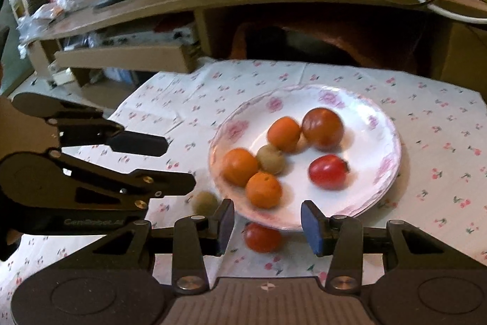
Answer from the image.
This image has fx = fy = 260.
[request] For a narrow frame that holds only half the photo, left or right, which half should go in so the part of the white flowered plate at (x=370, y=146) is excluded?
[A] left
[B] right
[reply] A
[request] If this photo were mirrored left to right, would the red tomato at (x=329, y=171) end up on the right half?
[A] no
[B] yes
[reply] A
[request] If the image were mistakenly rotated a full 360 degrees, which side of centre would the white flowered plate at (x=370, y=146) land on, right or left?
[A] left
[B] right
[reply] B
